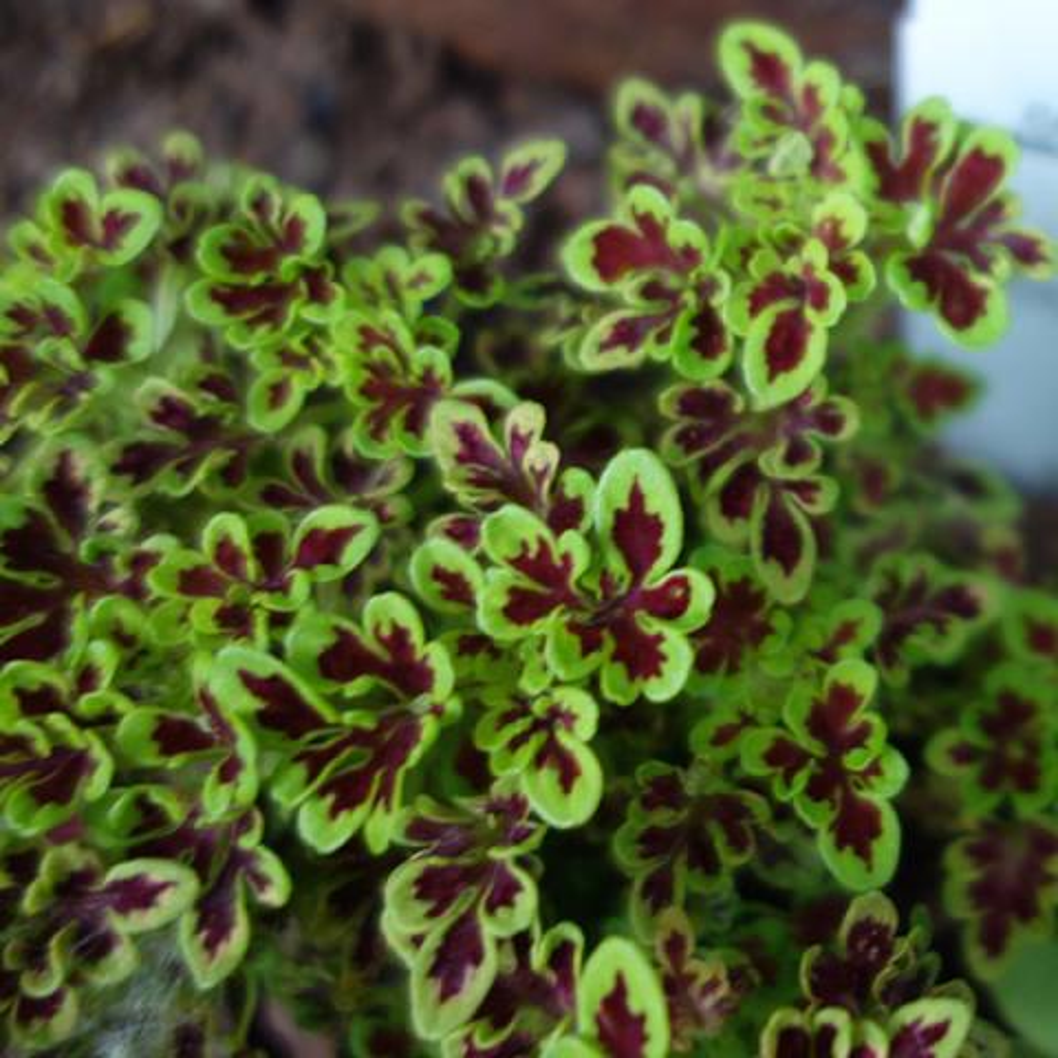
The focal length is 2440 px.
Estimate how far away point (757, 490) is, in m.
0.417
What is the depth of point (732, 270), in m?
0.407
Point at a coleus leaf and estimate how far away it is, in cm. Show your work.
Position in the image: (613, 591)
Opposite edges: (508, 505), (688, 666)
Apparent size = √((688 − 508)² + (666 − 505)²) = 241 px
Real size ≈ 3.7 cm
Distance from the camera = focal length × real size ÷ apparent size = 2440 × 3.7 ÷ 241 = 37.5 cm
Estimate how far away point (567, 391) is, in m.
0.459
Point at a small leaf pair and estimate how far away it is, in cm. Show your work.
Position in the image: (340, 735)
Opposite edges: (318, 847), (373, 598)
Apparent size = √((373 − 318)² + (847 − 598)²) = 255 px
Real size ≈ 3.9 cm
Distance from the camera = focal length × real size ÷ apparent size = 2440 × 3.9 ÷ 255 = 37.3 cm
